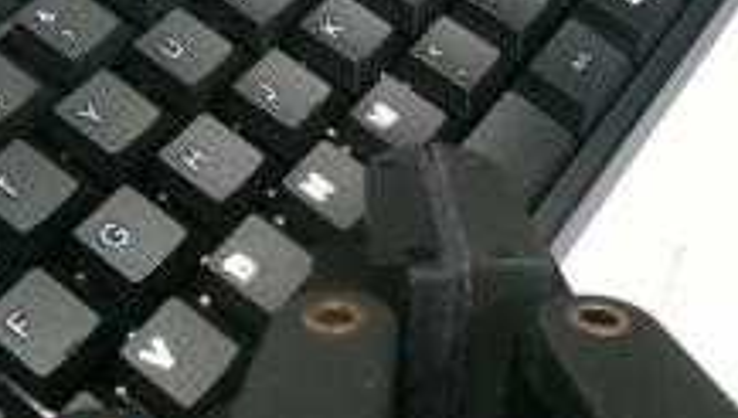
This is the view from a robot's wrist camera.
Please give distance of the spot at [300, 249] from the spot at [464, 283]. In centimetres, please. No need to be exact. My estimate is 4 centimetres.
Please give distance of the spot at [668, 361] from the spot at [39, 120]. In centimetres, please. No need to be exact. My estimate is 11 centimetres.
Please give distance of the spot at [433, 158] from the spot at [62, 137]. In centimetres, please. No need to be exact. My estimate is 6 centimetres.
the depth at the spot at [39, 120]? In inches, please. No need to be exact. It's 5 inches away.
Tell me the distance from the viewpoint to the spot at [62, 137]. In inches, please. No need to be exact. 5 inches, roughly.
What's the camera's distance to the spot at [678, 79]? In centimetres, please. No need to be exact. About 16 centimetres.
